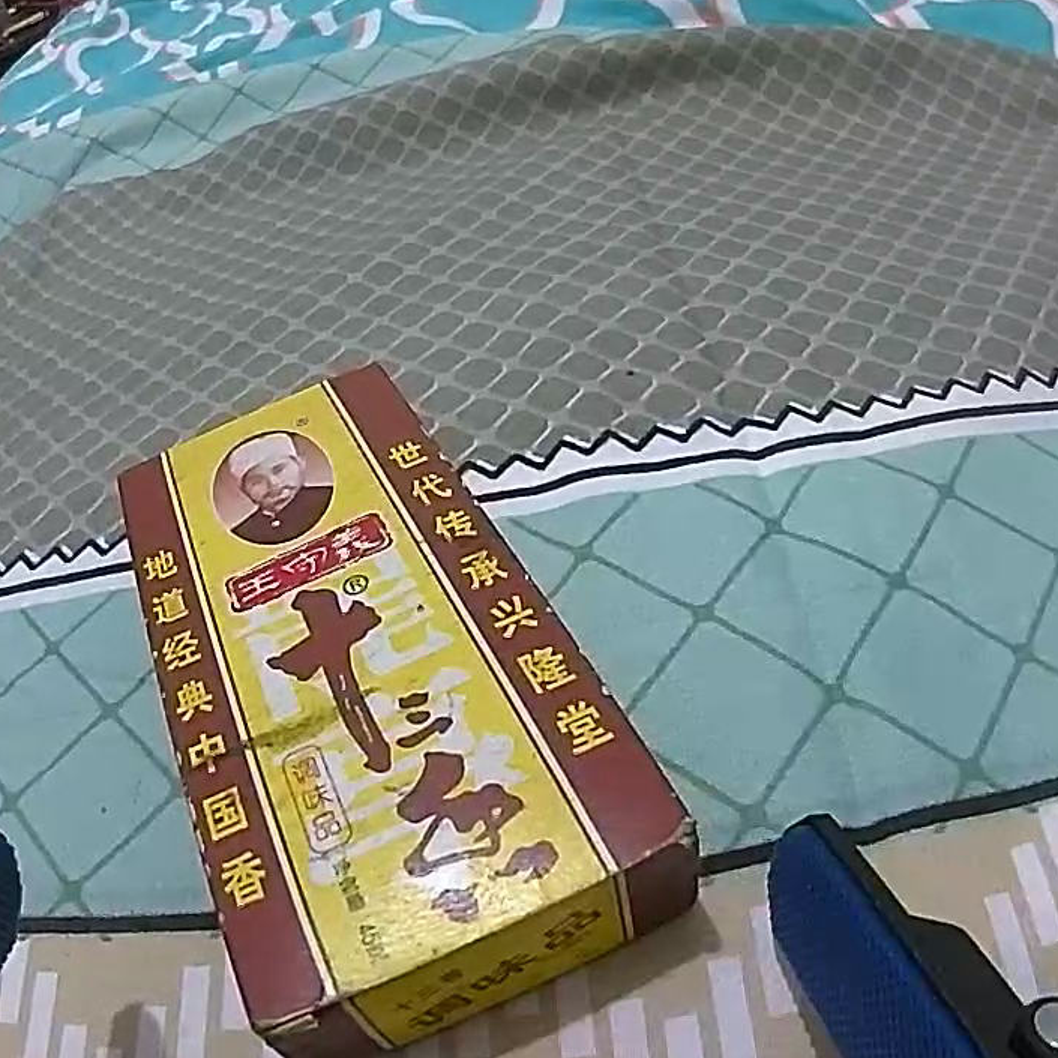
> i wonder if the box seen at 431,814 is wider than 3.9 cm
yes
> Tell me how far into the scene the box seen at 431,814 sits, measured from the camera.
~11.5 cm
